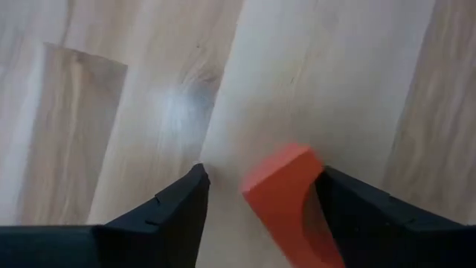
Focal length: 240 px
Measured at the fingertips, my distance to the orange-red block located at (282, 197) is 0.018 m.
